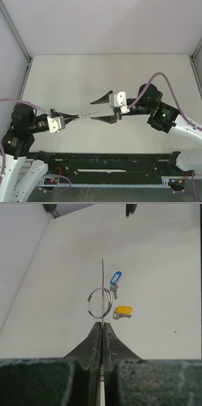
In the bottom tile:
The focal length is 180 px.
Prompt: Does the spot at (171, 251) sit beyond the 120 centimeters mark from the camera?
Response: No

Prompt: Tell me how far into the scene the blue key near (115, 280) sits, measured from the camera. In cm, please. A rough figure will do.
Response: Around 55 centimeters

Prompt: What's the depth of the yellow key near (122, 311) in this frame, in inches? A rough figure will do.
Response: Around 19 inches

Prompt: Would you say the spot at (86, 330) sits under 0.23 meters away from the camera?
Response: No

